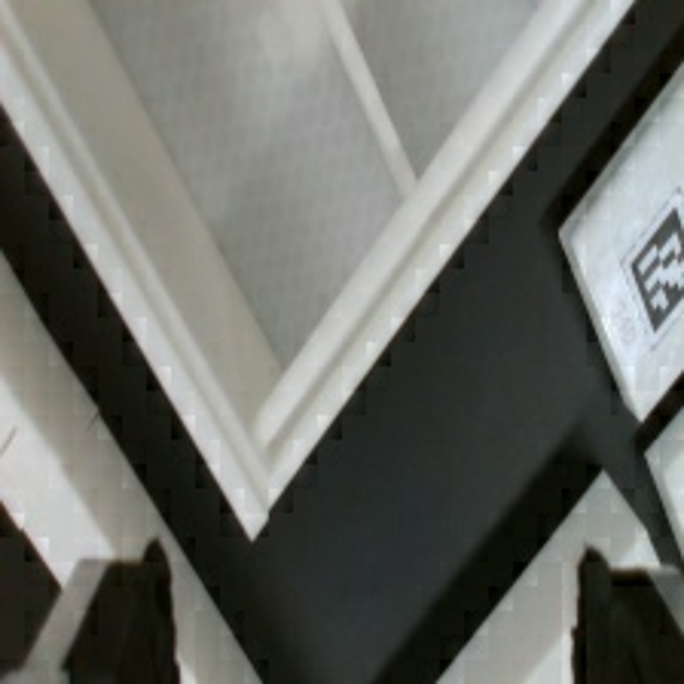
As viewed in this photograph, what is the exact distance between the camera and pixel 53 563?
16.9 centimetres

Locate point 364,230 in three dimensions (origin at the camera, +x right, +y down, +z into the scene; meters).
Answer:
(0.007, -0.023, 0.187)

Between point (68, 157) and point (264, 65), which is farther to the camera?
point (264, 65)

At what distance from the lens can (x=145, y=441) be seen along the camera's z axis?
197 millimetres

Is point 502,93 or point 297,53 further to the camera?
point 297,53

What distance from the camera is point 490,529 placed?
0.212m

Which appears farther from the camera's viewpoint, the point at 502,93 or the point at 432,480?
the point at 432,480

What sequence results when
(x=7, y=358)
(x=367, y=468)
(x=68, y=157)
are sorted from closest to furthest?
(x=68, y=157), (x=7, y=358), (x=367, y=468)

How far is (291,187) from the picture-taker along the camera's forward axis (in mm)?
183

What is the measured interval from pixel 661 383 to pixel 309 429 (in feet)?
0.472

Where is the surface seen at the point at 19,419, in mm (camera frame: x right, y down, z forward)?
(-110, 16, 163)

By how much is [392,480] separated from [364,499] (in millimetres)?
13

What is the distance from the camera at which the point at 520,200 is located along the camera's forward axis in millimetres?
189

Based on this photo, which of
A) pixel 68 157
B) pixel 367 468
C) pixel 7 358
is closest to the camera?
pixel 68 157

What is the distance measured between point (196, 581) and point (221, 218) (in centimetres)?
8.7

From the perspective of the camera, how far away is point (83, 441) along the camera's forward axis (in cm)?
18.1

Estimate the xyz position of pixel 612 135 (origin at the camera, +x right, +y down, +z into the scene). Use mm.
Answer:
(102, -44, 187)

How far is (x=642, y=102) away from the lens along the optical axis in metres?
0.185

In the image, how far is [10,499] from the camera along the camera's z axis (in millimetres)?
166

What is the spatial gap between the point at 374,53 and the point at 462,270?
0.059m

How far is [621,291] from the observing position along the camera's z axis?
18.4 centimetres

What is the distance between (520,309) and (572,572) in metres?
0.064

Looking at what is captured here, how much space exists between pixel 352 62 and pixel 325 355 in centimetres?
4.9
